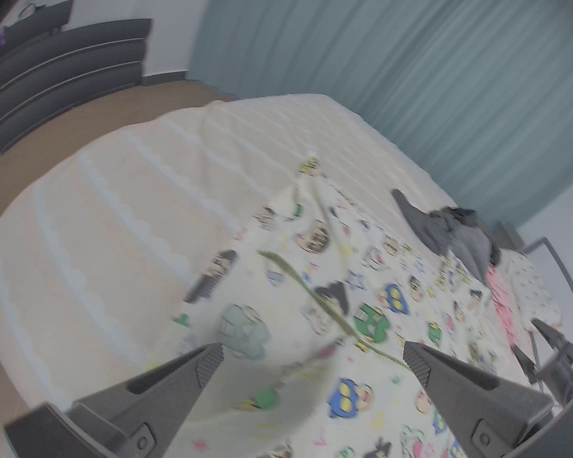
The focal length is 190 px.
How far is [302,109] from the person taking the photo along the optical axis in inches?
24.64

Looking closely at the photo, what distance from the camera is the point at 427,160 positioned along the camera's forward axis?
120.2 cm

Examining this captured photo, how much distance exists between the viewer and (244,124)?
384mm

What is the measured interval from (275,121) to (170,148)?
28.7cm

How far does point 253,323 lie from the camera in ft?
0.513

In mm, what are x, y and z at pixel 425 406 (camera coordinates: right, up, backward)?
(163, -213, -134)

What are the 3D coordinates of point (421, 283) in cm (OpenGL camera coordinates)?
(24.5, -9.5, -28.8)

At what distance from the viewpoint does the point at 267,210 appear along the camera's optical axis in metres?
0.250

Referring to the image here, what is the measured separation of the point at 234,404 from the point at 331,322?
115 millimetres

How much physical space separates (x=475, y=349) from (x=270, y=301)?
447mm

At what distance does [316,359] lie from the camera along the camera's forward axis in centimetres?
14.5

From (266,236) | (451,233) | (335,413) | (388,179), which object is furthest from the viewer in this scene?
(388,179)

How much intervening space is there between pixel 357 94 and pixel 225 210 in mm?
1445

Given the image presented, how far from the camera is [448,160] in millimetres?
1120

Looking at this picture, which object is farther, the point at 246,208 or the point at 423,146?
the point at 423,146

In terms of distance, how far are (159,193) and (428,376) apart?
274 mm

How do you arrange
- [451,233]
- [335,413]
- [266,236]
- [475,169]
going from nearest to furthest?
[335,413] → [266,236] → [451,233] → [475,169]

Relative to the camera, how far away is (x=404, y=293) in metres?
0.256

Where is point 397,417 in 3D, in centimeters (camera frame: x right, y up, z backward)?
(11.2, -19.9, -12.3)

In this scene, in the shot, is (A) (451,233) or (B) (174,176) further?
(A) (451,233)

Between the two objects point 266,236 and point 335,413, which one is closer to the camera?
point 335,413

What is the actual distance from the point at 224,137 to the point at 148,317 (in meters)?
0.300

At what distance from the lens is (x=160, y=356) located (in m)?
0.112
